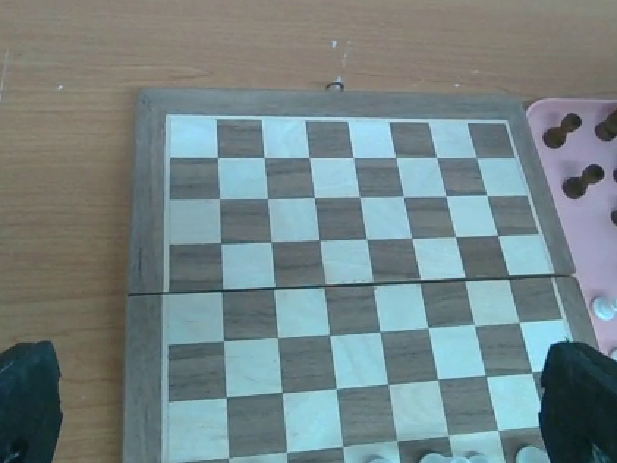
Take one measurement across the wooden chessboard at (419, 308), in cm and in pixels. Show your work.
Real size ≈ 28.4 cm
Opposite edges: (130, 305), (584, 310)
Size in the image = √((584 − 130)² + (310 − 305)²) = 454 px
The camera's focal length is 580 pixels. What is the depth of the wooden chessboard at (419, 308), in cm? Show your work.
Depth = focal length × real size / size in the image = 580 × 28.4 / 454 = 36.3 cm
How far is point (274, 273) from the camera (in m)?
0.34
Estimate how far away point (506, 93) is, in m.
0.48
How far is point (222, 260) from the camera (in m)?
0.34
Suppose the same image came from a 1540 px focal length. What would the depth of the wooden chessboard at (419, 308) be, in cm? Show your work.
Depth = focal length × real size / size in the image = 1540 × 28.4 / 454 = 96.3 cm
